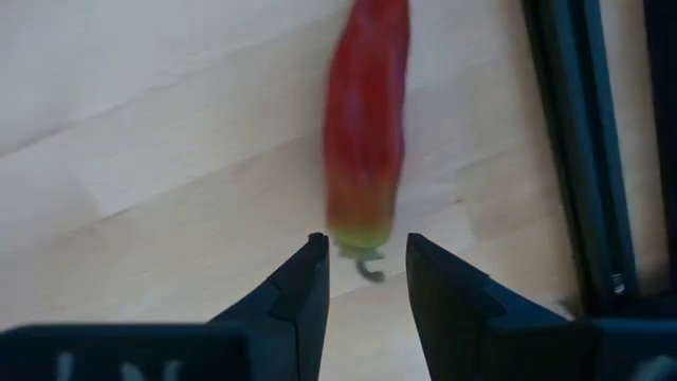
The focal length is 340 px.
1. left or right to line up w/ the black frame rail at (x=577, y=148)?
Right.
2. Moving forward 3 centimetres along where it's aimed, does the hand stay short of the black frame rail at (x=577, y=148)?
Yes.
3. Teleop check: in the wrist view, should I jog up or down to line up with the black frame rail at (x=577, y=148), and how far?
1.7 centimetres up.
